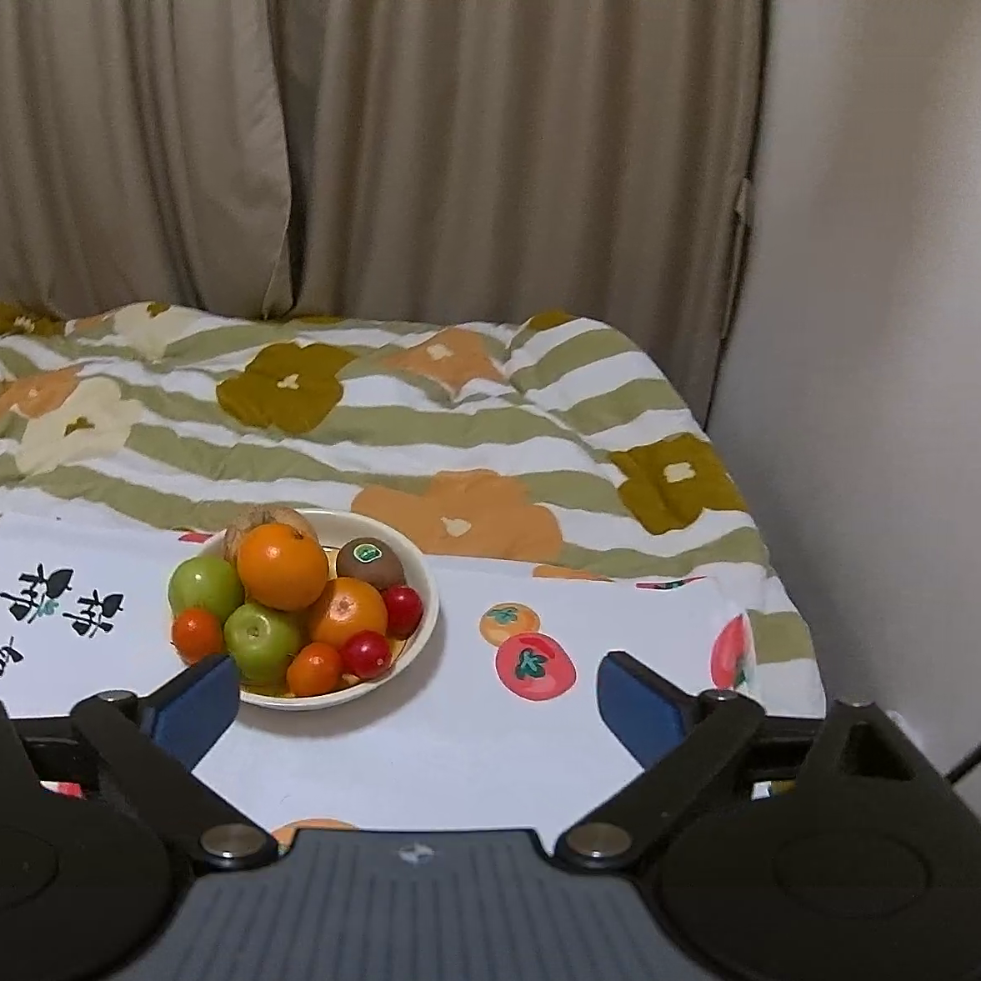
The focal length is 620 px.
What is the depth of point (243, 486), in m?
0.902
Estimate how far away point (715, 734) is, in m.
0.077
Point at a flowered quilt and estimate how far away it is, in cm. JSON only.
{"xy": [540, 442], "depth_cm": 92.8}
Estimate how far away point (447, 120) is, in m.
1.151
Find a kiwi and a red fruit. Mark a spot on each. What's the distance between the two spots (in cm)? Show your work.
Kiwi: at (364, 558), depth: about 45.2 cm
Red fruit: at (364, 656), depth: about 37.4 cm
Difference across the image: about 5.5 cm
Depth difference = 45.2 - 37.4 = 7.8 cm
Total distance = sqrt(difference across the image^2 + depth difference^2) = sqrt(5.5^2 + 7.8^2) = 9.5 cm
